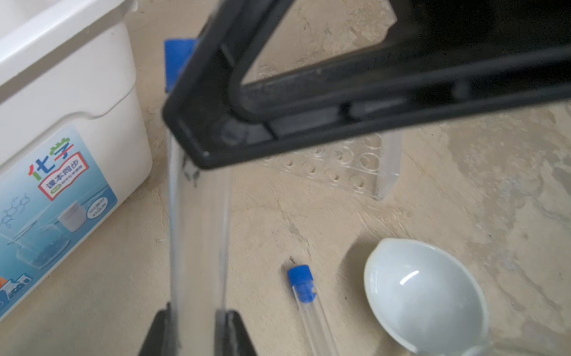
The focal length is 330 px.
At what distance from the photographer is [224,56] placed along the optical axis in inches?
2.22

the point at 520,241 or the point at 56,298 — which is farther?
the point at 520,241

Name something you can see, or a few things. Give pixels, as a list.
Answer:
- test tube (199, 247)

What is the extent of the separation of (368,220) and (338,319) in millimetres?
73

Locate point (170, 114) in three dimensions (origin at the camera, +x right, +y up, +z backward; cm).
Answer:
(-2.2, 1.1, -5.8)

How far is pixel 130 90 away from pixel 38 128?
6.1 centimetres

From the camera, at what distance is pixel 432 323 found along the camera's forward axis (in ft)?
0.782

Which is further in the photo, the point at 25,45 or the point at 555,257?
the point at 555,257

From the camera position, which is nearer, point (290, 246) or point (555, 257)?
point (290, 246)

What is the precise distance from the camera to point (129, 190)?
0.243m

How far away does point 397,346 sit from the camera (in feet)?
0.778

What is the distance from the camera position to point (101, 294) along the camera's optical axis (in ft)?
0.720

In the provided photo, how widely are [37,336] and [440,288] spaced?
26.9cm

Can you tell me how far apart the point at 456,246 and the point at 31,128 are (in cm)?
28.4

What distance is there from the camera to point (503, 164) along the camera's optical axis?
31.6cm

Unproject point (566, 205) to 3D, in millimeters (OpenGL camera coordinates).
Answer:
(196, -15, -303)

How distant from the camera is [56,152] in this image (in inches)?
6.06

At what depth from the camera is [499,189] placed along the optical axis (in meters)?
0.304
